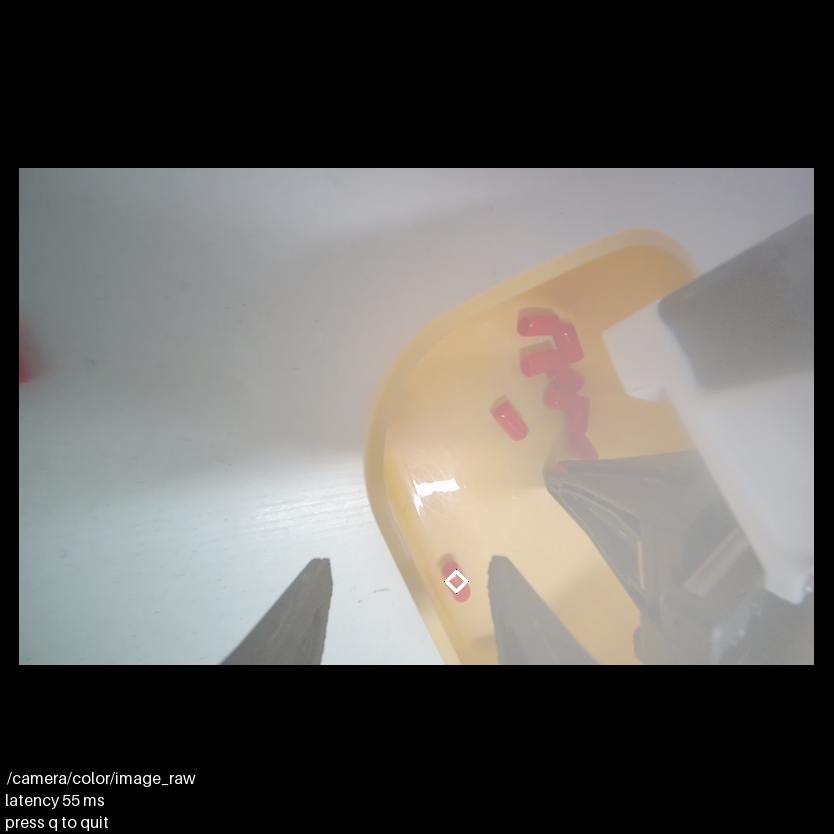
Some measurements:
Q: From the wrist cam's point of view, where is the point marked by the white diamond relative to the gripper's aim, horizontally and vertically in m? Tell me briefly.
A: Roughly 0.03 m right and 0.08 m down.
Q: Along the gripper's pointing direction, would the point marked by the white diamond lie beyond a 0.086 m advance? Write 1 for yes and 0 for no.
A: 0
